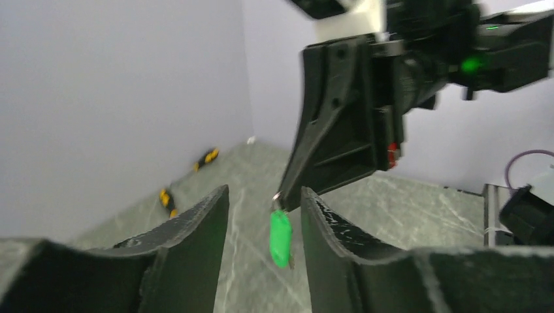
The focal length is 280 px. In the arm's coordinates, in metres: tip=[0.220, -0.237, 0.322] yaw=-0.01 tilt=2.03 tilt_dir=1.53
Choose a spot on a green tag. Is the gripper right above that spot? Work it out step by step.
Green tag: at (281, 227)
Spot straight below the gripper: below the image
Offset right in the image ≈ 0.007 m
Offset up in the image ≈ 0.035 m
Image right, in the arm's axes = (cos(yaw), sin(yaw)) = (cos(-0.01), sin(-0.01)) = (1.000, -0.010)
Image up, in the arm's axes = (-sin(yaw), cos(yaw)) = (0.010, 1.000)
Move = offset right * image right + offset up * image up = 0.007 * (1.000, -0.010) + 0.035 * (0.010, 1.000) = (0.007, 0.035) m
New position = tip + move = (0.220, -0.237) + (0.007, 0.035) = (0.227, -0.202) m
Length of the move = sqrt(0.007^2 + 0.035^2) = 0.036 m
Lined up (within 0.02 m)? 0.036 >= 0.02, so no
